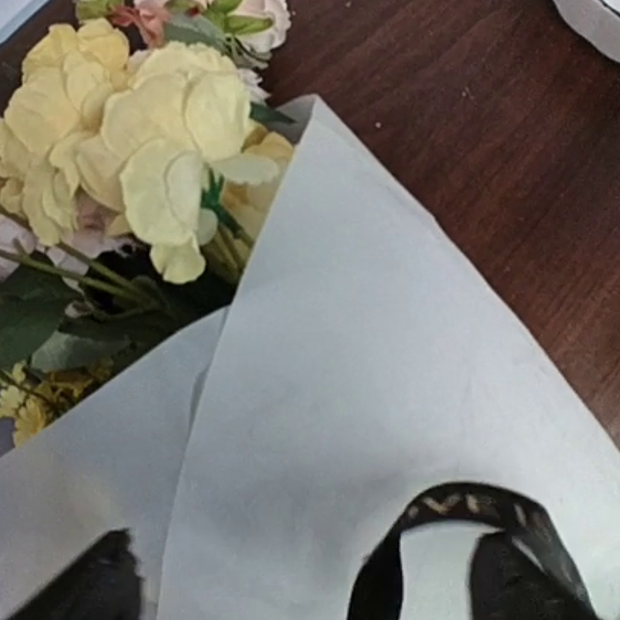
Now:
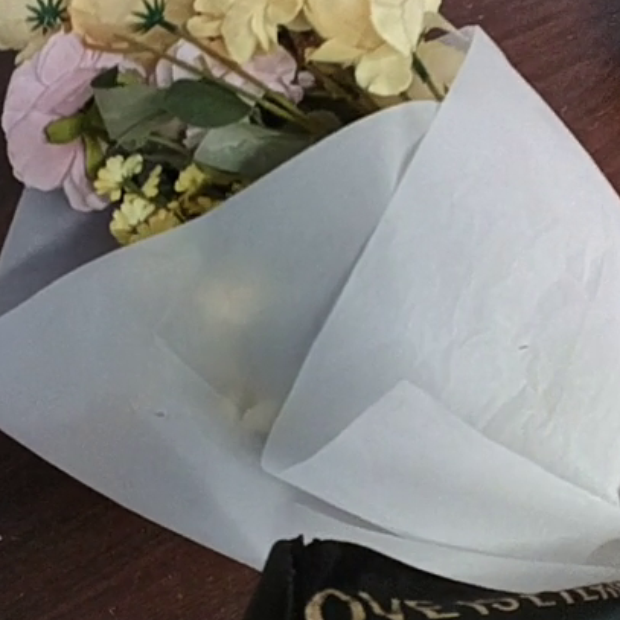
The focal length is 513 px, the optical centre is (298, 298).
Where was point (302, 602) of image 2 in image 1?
on the gripper
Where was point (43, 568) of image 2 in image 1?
out of view
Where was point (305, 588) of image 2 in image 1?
on the gripper
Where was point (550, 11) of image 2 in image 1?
out of view
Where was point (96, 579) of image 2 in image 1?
out of view
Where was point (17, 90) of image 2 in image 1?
out of view
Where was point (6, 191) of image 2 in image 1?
out of view
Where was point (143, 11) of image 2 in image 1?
out of view
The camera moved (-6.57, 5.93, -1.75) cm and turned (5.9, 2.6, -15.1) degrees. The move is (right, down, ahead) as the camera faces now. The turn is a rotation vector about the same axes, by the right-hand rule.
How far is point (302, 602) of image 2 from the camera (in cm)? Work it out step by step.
Same point in image 1: it moves with the camera, so can't triangulate
Estimated depth: about 7.0 cm
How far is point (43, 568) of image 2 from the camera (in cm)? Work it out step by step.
Same point in image 1: out of view, so can't triangulate
Estimated depth: about 18.3 cm
